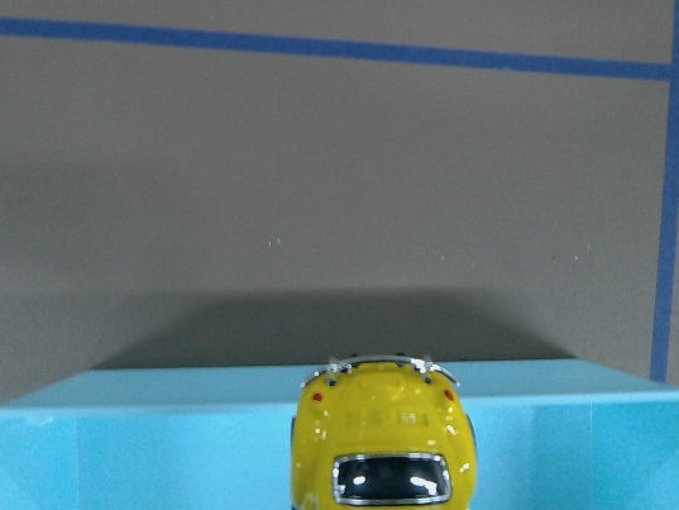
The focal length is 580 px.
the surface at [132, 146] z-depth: 33.2 cm
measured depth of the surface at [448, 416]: 15.7 cm
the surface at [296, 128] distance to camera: 33.6 cm
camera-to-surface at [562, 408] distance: 34.8 cm
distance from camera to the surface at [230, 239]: 33.7 cm
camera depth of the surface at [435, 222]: 34.2 cm
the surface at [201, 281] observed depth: 33.7 cm
